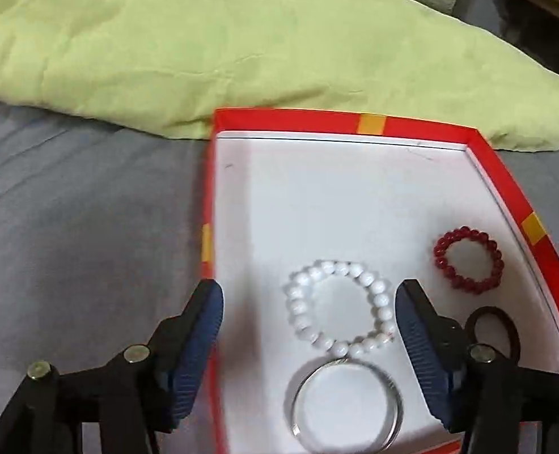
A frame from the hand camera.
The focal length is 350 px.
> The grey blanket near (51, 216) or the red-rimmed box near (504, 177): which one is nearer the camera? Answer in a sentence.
The grey blanket is closer to the camera.
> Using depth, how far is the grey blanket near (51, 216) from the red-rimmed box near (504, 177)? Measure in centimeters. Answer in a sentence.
I get 38.9 cm.
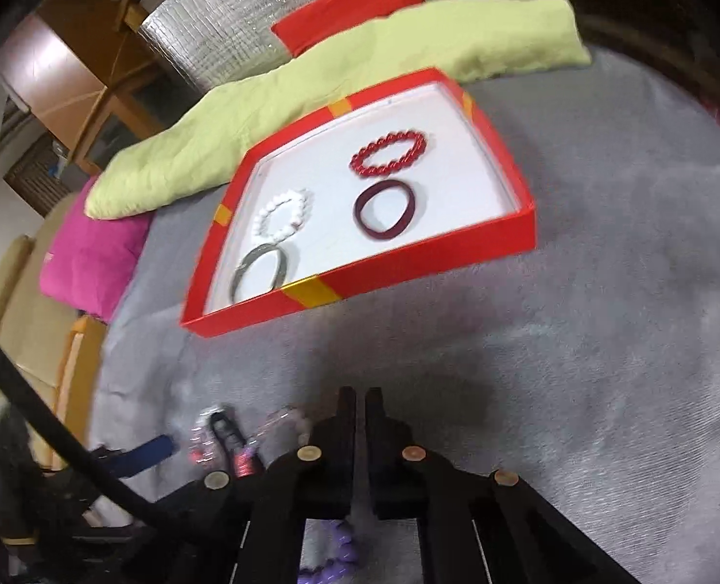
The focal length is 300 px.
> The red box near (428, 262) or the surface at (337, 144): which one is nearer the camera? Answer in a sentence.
The red box near (428, 262) is closer to the camera.
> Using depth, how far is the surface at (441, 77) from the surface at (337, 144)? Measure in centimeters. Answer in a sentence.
I get 13.7 cm.
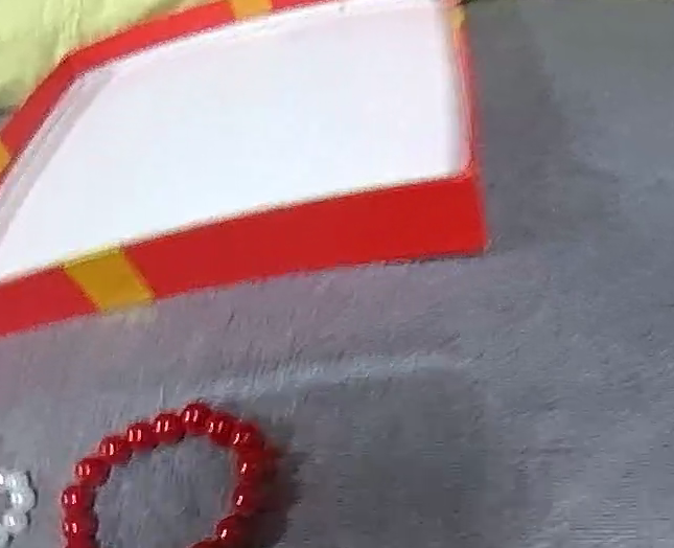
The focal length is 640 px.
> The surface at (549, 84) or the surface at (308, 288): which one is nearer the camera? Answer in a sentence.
The surface at (308, 288) is closer to the camera.
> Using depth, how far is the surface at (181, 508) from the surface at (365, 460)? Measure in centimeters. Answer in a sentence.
I get 5.1 cm.
